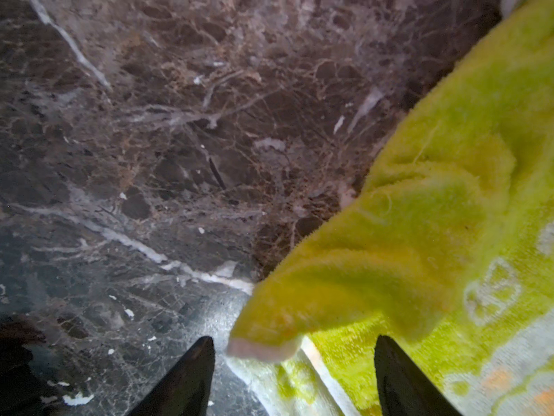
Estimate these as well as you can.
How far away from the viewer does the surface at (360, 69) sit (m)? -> 0.110
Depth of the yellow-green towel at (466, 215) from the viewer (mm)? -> 95
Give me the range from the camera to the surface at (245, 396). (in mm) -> 140
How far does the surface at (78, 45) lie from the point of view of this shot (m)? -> 0.126
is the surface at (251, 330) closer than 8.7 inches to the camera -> Yes.
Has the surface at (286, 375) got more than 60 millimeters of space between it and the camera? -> Yes.
